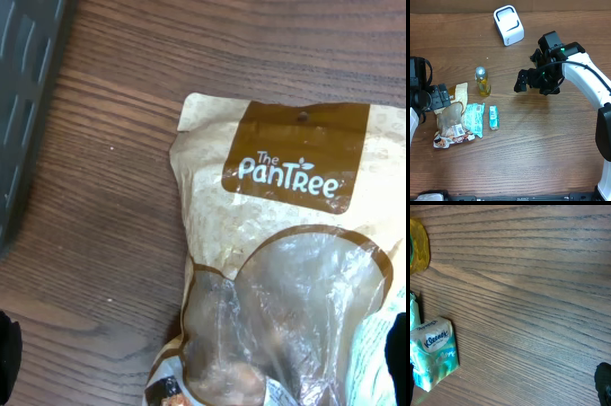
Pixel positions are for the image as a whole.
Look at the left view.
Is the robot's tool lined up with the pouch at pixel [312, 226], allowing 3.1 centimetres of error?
no
